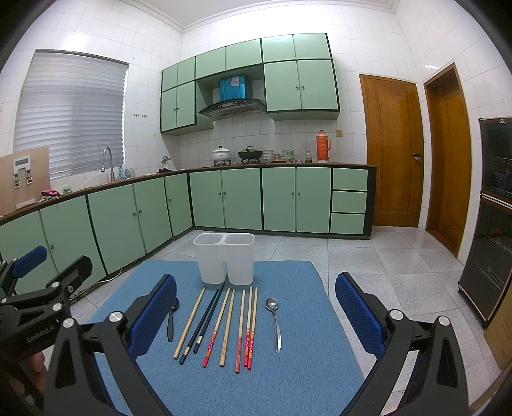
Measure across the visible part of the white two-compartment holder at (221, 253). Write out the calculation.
Physical span ≈ 14.0 cm
Opposite edges: (197, 258), (253, 259)
Span in the image = √((253 − 197)² + (259 − 258)²) = 56 px
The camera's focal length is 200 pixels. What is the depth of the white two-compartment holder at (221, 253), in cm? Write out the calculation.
Distance from the camera = focal length × physical span ÷ span in the image = 200 × 14.0 ÷ 56 = 50.0 cm
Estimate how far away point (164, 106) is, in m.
2.22
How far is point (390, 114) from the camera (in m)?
1.80
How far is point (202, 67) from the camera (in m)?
1.91
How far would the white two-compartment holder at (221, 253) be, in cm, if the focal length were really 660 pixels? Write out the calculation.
Distance from the camera = focal length × physical span ÷ span in the image = 660 × 14.0 ÷ 56 = 165.0 cm
